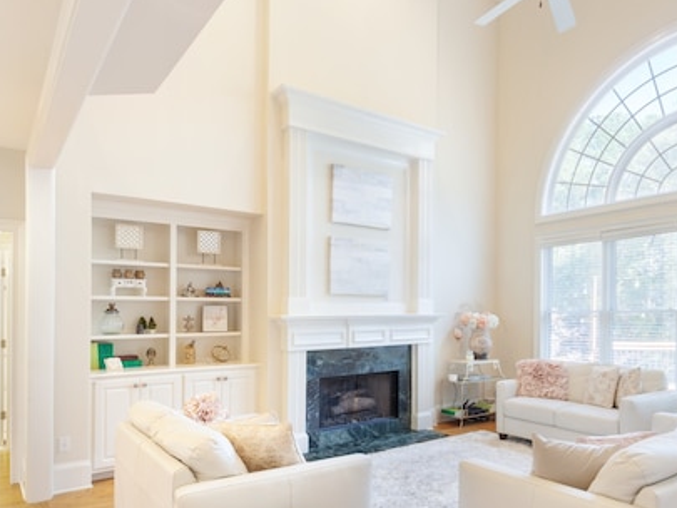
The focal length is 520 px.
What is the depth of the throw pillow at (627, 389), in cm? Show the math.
Edge pixels: (623, 369), (617, 407)
Actual size ≈ 36.5 cm
Apparent size = sqrt((623 - 617)^2 + (407 - 369)^2) = 38 px
Distance from the camera = focal length * actual size / apparent size = 520 * 36.5 / 38 = 499.5 cm
